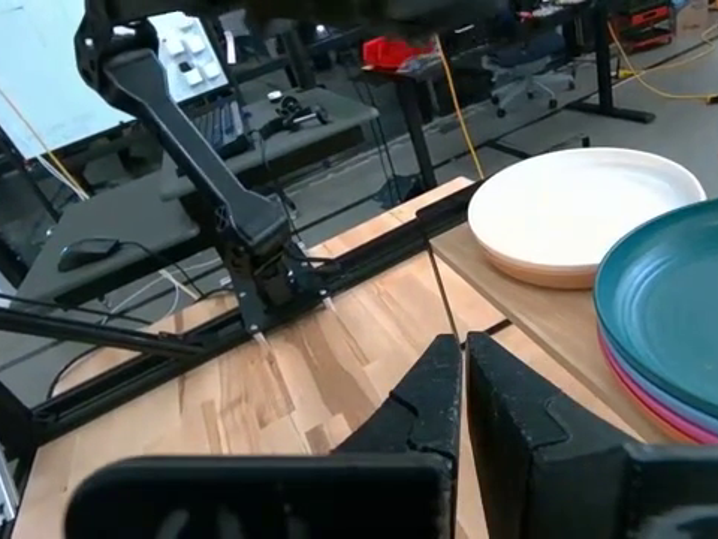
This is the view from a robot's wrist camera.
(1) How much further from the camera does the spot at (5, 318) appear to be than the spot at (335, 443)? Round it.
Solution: It's 11 centimeters deeper.
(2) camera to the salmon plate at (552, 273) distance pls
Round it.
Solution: Looks like 34 centimeters.
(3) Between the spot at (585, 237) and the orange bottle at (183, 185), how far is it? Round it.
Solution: No orange bottle in view, so I can't say.
